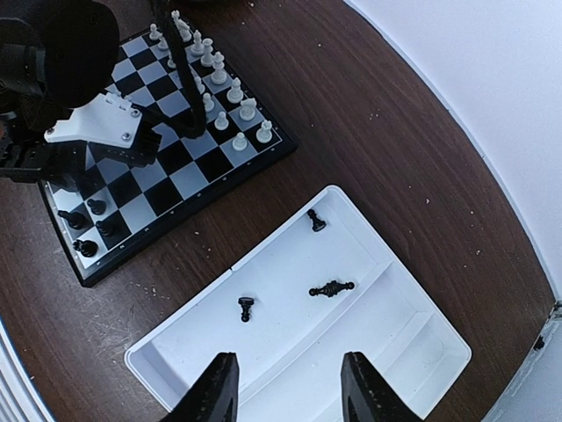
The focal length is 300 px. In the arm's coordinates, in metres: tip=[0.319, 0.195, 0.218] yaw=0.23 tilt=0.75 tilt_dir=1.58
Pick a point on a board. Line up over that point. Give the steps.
Board: at (151, 198)
Where the gripper would land: (249, 326)
Error right in the image ≈ -0.105 m
Error up in the image ≈ 0.125 m
Image right, in the arm's axes = (cos(yaw), sin(yaw)) = (cos(0.23), sin(0.23)) = (0.974, 0.228)
Image up, in the arm's axes = (-sin(yaw), cos(yaw)) = (-0.228, 0.974)
Move = error right × image right + error up × image up = -0.105 × (0.974, 0.228) + 0.125 × (-0.228, 0.974) = (-0.131, 0.098) m
New position = tip + move = (0.319, 0.195) + (-0.131, 0.098) = (0.188, 0.293) m
Length of the move = √((-0.131)² + 0.098²) = 0.164 m
Lined up before the move (within 0.02 m)? 0.164 ≥ 0.02, so no
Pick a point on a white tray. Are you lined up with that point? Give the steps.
White tray: at (297, 336)
Where the gripper would land: (249, 326)
Error right in the image ≈ 0.049 m
Error up in the image ≈ -0.011 m
Image right, in the arm's axes = (cos(yaw), sin(yaw)) = (cos(0.23), sin(0.23)) = (0.974, 0.228)
Image up, in the arm's axes = (-sin(yaw), cos(yaw)) = (-0.228, 0.974)
Move = error right × image right + error up × image up = 0.049 × (0.974, 0.228) + (-0.011) × (-0.228, 0.974) = (0.050, 0.000) m
New position = tip + move = (0.319, 0.195) + (0.050, 0.000) = (0.369, 0.195) m
Length of the move = √(0.050² + 0.000²) = 0.050 m
Lined up (within 0.02 m)? 0.050 ≥ 0.02, so no
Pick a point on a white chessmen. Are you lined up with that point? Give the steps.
White chessmen: at (234, 94)
Where the gripper would land: (249, 326)
Error right in the image ≈ -0.025 m
Error up in the image ≈ 0.251 m
Image right, in the arm's axes = (cos(yaw), sin(yaw)) = (cos(0.23), sin(0.23)) = (0.974, 0.228)
Image up, in the arm's axes = (-sin(yaw), cos(yaw)) = (-0.228, 0.974)
Move = error right × image right + error up × image up = -0.025 × (0.974, 0.228) + 0.251 × (-0.228, 0.974) = (-0.082, 0.239) m
New position = tip + move = (0.319, 0.195) + (-0.082, 0.239) = (0.237, 0.434) m
Length of the move = √((-0.082)² + 0.239²) = 0.253 m
Lined up (within 0.02 m)? 0.253 ≥ 0.02, so no
